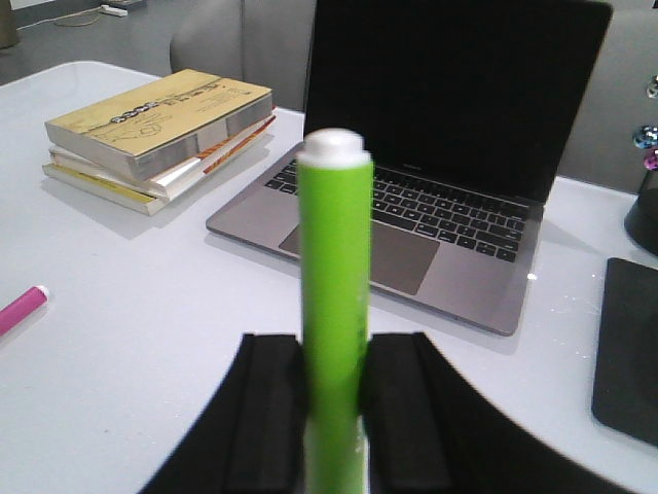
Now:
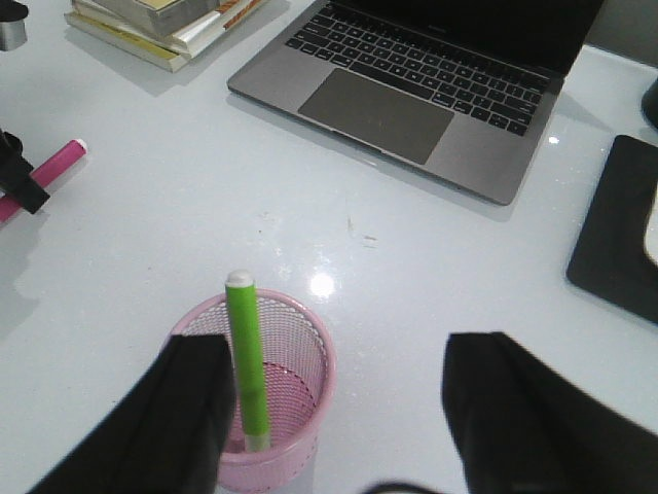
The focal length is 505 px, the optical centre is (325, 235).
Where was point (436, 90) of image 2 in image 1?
[418, 221]
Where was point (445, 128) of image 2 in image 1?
[432, 257]
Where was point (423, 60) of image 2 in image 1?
[401, 194]
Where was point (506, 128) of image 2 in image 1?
[495, 255]
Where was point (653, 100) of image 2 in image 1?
[635, 223]
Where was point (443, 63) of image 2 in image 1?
[422, 196]
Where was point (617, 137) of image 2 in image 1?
[609, 260]
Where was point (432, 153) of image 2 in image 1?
[422, 283]
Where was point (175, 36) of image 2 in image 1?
[153, 181]
